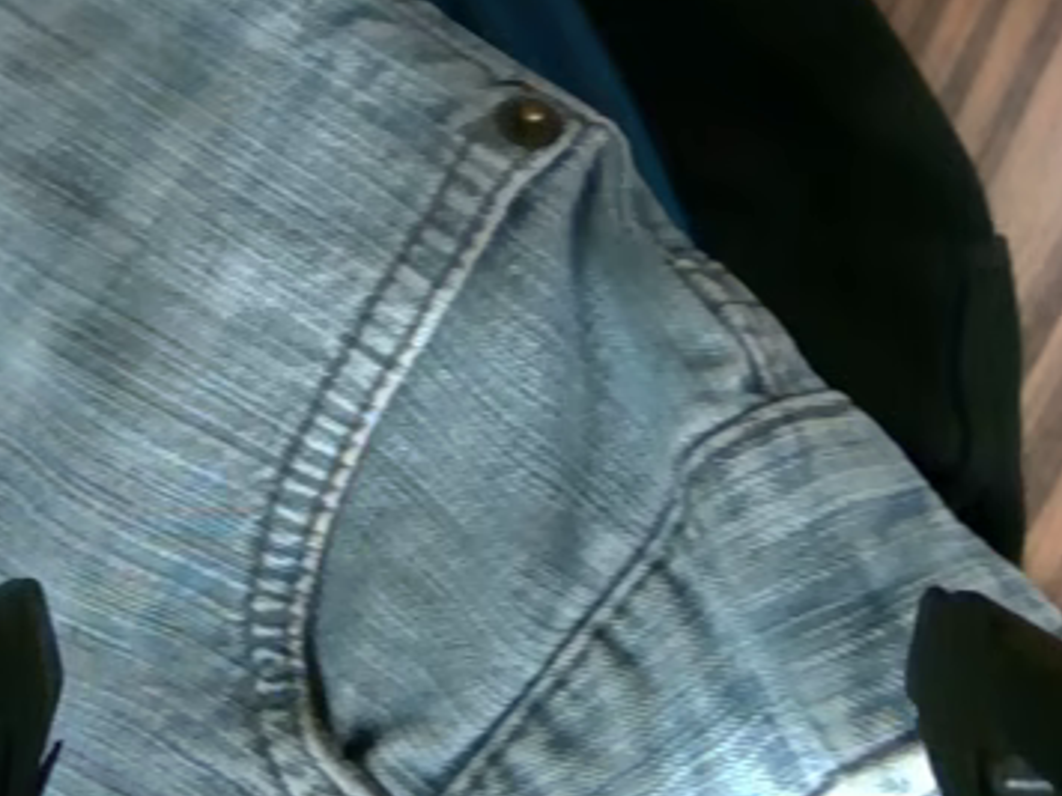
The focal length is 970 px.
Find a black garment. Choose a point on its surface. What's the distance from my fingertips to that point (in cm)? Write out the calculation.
Where the fingertips would meet: pixel (501, 632), depth ~ 9.5 cm
Black garment: pixel (827, 189), depth ~ 15.0 cm
Ahead = object depth - fingertip depth = 15.0 - 9.5 = 5.5 cm
Right of the fingertips ~ 5.0 cm
Down from the fingertips ~ -4.8 cm
Total distance = sqrt(ahead**2 + right**2 + down**2) = sqrt(5.5**2 + 5.0**2 + (-4.8)**2) = 8.8 cm
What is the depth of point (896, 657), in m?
0.112
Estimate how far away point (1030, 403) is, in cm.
15.9
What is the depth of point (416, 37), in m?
0.140
